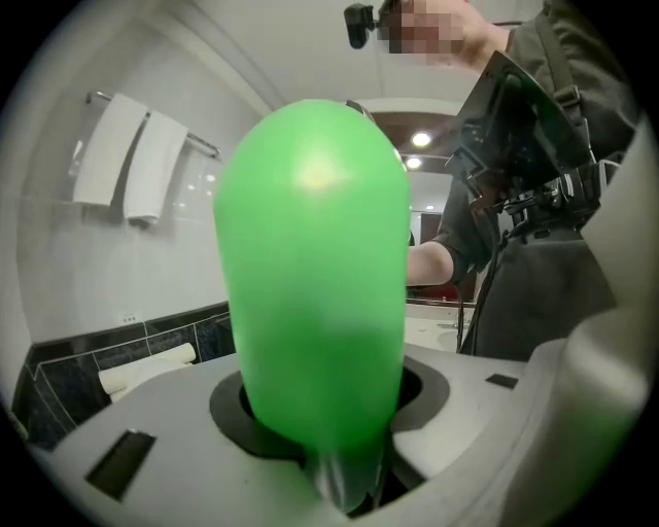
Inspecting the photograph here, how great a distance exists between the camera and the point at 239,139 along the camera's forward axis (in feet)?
2.29

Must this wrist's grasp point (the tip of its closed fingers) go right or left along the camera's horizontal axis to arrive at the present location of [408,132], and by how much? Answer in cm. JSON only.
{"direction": "right", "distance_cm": 50.1}

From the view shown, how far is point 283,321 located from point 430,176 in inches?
111.67

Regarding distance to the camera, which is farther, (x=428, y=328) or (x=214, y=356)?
(x=428, y=328)

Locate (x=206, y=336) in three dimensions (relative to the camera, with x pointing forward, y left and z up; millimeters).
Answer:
(610, 617, -402)

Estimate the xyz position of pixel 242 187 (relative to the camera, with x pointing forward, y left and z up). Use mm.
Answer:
(46, 29, 23)

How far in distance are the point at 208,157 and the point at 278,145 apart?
2.879ft

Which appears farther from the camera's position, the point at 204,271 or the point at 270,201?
the point at 204,271

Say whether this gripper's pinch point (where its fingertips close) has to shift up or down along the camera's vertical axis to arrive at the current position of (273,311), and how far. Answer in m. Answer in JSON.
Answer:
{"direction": "up", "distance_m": 0.036}

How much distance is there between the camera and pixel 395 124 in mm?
722

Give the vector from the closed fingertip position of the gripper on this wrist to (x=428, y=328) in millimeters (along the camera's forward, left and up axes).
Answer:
(665, -587, -376)

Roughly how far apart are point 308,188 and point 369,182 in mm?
20

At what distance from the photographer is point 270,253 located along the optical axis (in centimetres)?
4.5

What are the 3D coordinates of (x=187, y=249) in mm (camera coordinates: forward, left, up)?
(537, 613, 31)

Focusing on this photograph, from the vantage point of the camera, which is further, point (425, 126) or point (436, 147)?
point (436, 147)

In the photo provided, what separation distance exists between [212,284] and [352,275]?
867 mm

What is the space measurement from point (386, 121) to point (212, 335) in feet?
5.12

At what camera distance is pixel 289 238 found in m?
0.04

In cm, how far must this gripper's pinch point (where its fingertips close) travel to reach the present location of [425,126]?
117.1

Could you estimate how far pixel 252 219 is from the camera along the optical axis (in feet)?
0.15

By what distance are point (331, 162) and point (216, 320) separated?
94.1 cm

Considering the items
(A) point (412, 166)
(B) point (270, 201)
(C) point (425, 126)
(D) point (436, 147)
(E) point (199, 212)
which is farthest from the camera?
(A) point (412, 166)

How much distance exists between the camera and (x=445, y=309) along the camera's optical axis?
881 millimetres

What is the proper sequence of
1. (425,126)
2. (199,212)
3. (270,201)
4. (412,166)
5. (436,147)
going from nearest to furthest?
1. (270,201)
2. (199,212)
3. (425,126)
4. (436,147)
5. (412,166)

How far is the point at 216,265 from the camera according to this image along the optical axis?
0.69 metres

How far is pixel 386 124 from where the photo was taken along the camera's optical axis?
0.74 meters

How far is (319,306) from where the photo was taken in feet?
0.15
